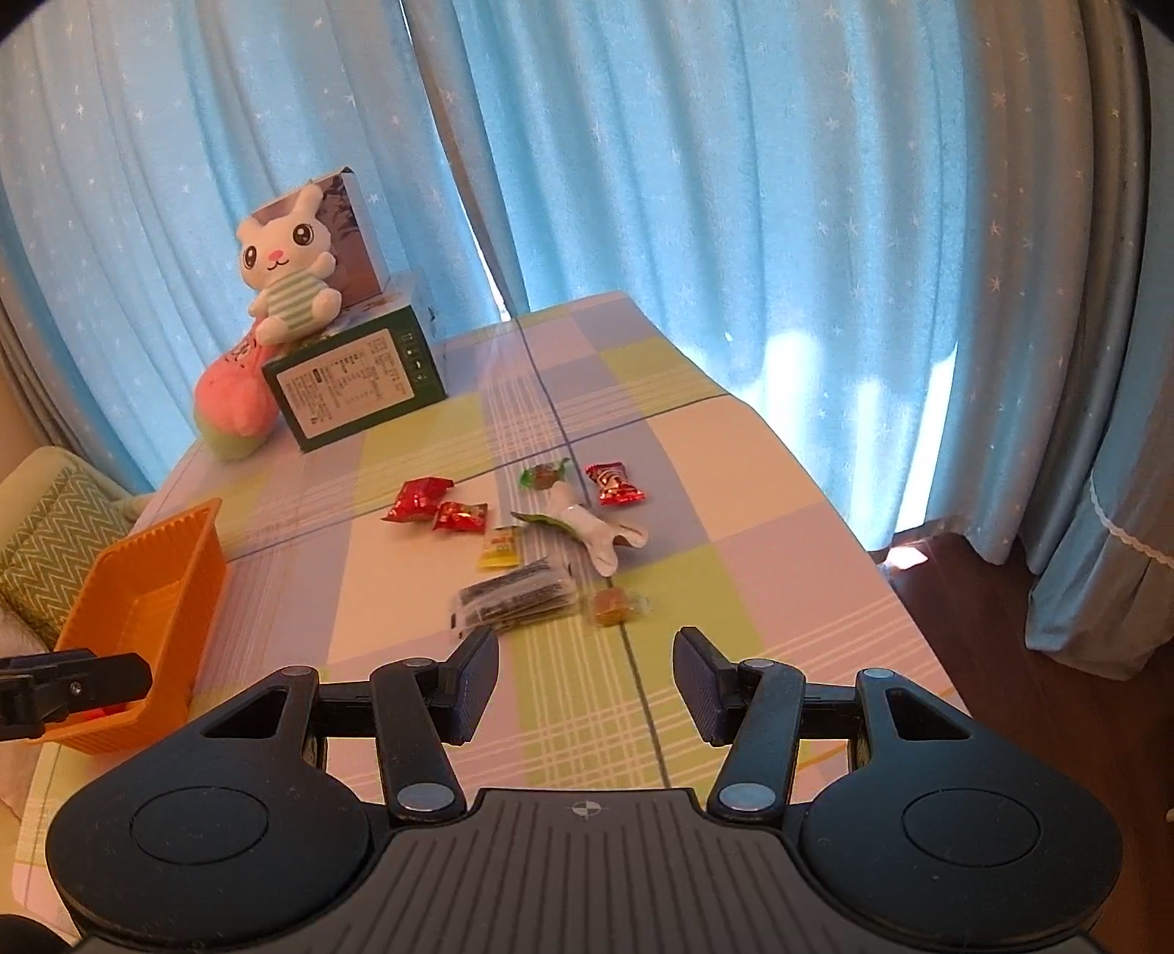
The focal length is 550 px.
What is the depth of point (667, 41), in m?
0.579
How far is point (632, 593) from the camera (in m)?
0.368
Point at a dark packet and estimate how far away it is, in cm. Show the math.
Pixel: (514, 590)
Edge pixels: (450, 616), (572, 579)
Apparent size = sqrt((572 - 450)^2 + (616 - 579)^2) = 127 px
Physical size: about 8.7 cm
Depth = focal length * physical size / apparent size = 550 * 8.7 / 127 = 37.7 cm
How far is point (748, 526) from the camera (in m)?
0.388
